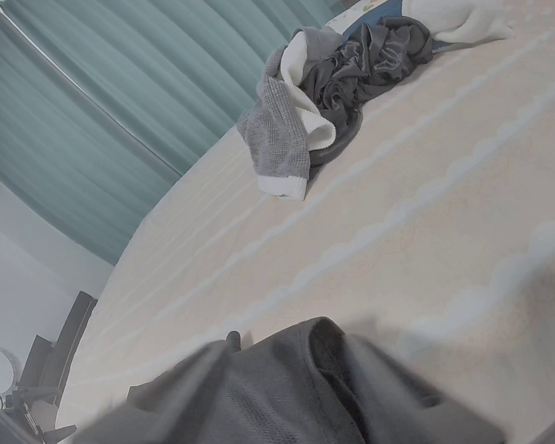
- Out of pixel (142, 245) and pixel (227, 92), which one is the farther away?
- Pixel (227, 92).
- What's the camera's distance to pixel (145, 183)? Roughly is fine.
- 1652 millimetres.
- Distance from pixel (257, 306) to pixel (142, 245)? Roughly is fine.
- 807 millimetres.
- Which is nearer to the camera, would you say: pixel (99, 276) or pixel (257, 306)?
- Pixel (257, 306).
- What is the distance between the camera and pixel (185, 331)? Roughly is fine.
- 228 millimetres.
- Work out how far pixel (345, 85) is from the camera's viewpoint. Roughly is fine.
- 257 millimetres.
- What's the length of the vector from pixel (145, 183) to pixel (99, 276)? Roughly is fine.
- 1371 millimetres.
